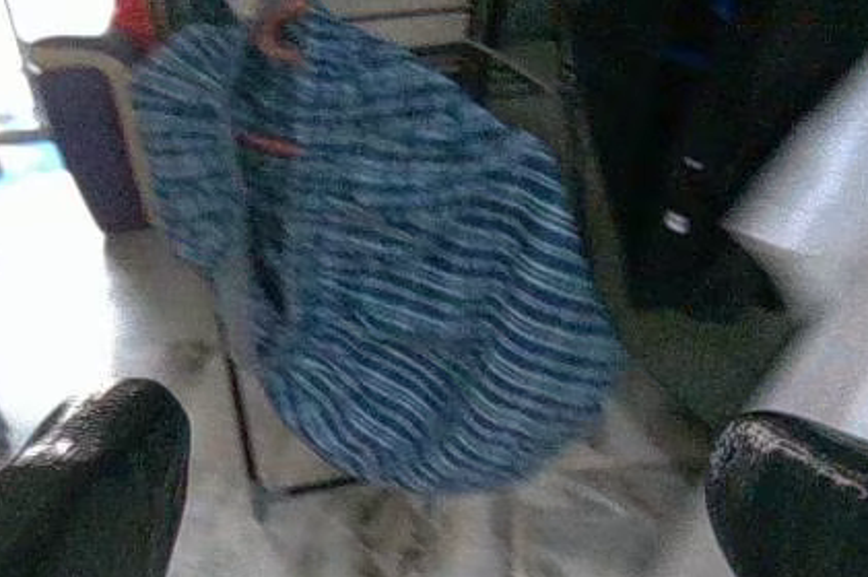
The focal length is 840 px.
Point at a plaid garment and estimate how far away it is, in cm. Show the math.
Pixel: (403, 264)
Edges: (277, 65), (530, 470)
Apparent span = √((530 − 277)² + (470 − 65)²) = 478 px
Physical span ≈ 34.1 cm
Distance = focal length × physical span ÷ apparent span = 840 × 34.1 ÷ 478 = 59.9 cm
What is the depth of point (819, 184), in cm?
39.4
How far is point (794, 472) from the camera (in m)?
0.086
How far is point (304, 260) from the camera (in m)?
0.612
